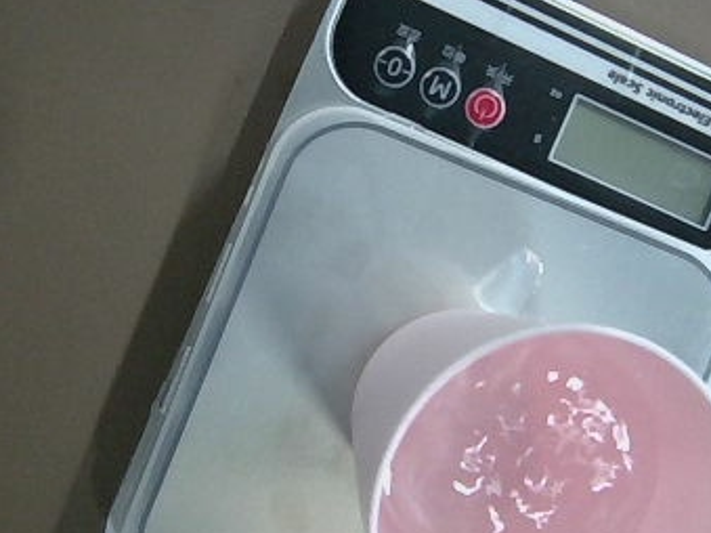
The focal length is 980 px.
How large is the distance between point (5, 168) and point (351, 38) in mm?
108

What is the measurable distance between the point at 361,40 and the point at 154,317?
0.338ft

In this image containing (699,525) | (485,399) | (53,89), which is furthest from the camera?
(53,89)

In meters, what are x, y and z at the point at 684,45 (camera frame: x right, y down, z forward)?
(0.105, -0.071, 0.308)

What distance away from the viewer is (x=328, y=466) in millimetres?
278

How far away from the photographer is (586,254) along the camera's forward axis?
27.8 centimetres

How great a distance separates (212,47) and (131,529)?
138mm

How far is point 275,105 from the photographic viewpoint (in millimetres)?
291

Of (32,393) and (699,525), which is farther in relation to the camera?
(32,393)

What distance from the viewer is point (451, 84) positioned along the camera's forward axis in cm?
27.9

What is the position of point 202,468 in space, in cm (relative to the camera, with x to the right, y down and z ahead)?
(-4.2, 5.5, 27.3)

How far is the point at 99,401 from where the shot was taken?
296 millimetres

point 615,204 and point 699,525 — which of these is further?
point 615,204

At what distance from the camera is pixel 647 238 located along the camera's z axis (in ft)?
0.916

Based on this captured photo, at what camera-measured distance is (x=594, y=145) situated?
28.7 cm

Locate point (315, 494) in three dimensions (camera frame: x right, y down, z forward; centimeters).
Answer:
(-1.1, 6.3, 27.9)

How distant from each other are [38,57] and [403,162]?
0.364ft

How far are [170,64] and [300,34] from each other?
0.131ft

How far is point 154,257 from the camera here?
11.52 inches

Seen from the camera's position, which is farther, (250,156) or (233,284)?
(250,156)

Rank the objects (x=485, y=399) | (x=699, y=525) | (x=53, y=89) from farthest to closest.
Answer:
(x=53, y=89)
(x=485, y=399)
(x=699, y=525)

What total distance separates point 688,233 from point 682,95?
1.64 inches

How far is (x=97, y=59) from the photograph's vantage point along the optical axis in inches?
11.11
